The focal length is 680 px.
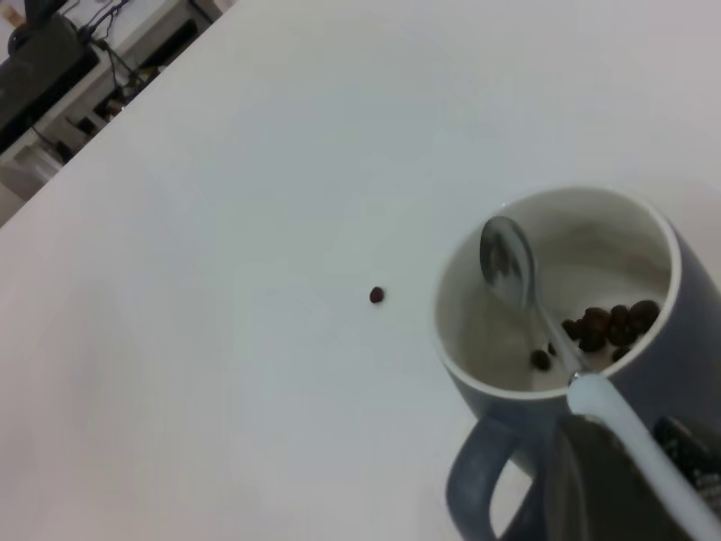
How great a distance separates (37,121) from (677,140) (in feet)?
3.436

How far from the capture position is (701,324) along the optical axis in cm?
20.0

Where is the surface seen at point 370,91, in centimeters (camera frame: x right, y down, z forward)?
(1.1, -13.2, 48.8)

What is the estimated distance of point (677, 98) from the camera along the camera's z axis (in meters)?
0.335

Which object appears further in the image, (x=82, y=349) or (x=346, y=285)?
(x=82, y=349)

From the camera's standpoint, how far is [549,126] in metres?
0.372

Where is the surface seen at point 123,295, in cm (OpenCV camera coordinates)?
(-17.5, 1.4, 52.0)

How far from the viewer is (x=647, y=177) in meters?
0.320

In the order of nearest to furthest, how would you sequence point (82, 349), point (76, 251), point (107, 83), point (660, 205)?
1. point (660, 205)
2. point (82, 349)
3. point (76, 251)
4. point (107, 83)

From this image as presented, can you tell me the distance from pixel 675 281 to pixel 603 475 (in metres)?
0.104

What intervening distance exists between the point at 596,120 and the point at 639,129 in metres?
0.025

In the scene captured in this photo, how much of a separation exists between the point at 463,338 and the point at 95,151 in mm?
585

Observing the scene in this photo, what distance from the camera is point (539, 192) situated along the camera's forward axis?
23.2 centimetres

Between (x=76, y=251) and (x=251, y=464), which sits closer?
(x=251, y=464)

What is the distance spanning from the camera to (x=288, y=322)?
1.316 ft

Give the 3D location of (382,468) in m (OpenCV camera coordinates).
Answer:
(0.013, 0.087, 0.313)

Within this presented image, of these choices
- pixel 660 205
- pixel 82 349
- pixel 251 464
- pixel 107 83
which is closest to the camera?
pixel 660 205

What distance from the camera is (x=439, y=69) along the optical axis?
1.498 feet

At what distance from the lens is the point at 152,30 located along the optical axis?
3.625 ft

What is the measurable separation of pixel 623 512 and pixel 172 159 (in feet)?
1.841

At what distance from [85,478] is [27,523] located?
0.050 meters

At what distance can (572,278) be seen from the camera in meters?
0.242

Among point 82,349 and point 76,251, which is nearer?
point 82,349
